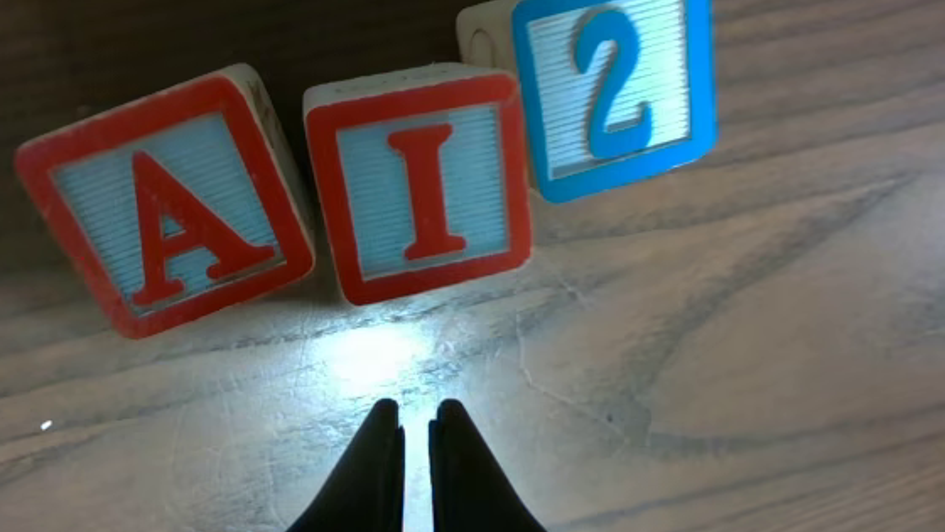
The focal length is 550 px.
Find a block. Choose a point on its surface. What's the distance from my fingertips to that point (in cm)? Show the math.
Where the fingertips would meet: at (406, 431), depth ≈ 9.5 cm
Block: at (162, 183), depth ≈ 7.1 cm
Forward = object depth − fingertip depth = 7.1 − 9.5 = -2.4 cm
Right of the fingertips ≈ -3.1 cm
Down from the fingertips ≈ -4.1 cm
Distance = √(forward² + right² + down²) = √((-2.4)² + (-3.1)² + (-4.1)²) = 5.7 cm
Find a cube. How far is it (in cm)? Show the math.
Location: (414, 129)
Edge pixels: (320, 198), (524, 160)
Size in pixels = √((524 − 320)² + (198 − 160)²) = 208 px
Real size ≈ 3.0 cm
Depth = focal length × real size / size in pixels = 550 × 3.0 / 208 = 7.9 cm
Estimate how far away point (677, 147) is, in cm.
8.4
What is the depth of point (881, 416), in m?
0.16
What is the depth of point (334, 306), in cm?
11.5
